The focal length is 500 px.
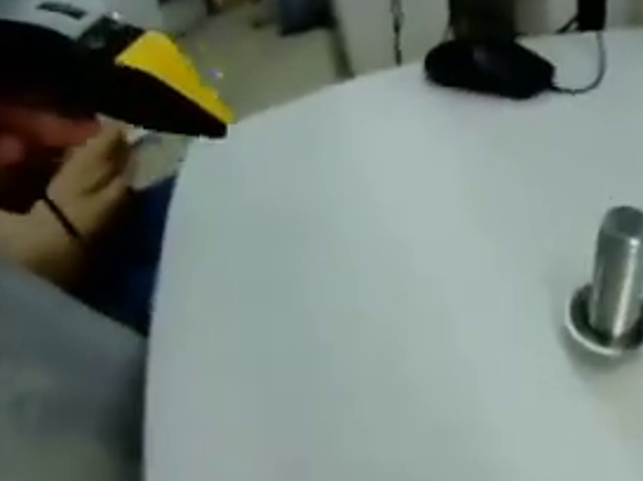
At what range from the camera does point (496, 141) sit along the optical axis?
312 mm

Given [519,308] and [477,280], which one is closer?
[519,308]

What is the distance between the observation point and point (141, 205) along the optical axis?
82.2 cm

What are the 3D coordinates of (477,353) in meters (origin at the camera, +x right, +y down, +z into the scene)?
(0.065, 0.047, 0.196)

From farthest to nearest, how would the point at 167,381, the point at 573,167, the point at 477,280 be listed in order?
1. the point at 573,167
2. the point at 167,381
3. the point at 477,280

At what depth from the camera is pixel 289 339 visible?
0.240m

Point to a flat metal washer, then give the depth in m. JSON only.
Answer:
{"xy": [608, 339], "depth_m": 0.169}

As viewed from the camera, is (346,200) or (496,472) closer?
(496,472)

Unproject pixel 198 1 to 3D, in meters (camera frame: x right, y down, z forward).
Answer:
(-1.544, -2.683, 5.023)

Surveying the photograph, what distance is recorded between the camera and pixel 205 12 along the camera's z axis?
5124 mm

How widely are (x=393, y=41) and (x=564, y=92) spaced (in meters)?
1.831

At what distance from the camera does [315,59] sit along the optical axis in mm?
3027

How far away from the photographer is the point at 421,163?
0.317 metres

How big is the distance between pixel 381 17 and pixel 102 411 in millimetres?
2037

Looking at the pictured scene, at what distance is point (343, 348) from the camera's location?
22.4 cm

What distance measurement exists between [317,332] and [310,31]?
3.776m

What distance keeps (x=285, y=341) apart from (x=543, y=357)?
122 millimetres

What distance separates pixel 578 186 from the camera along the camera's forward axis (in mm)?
257
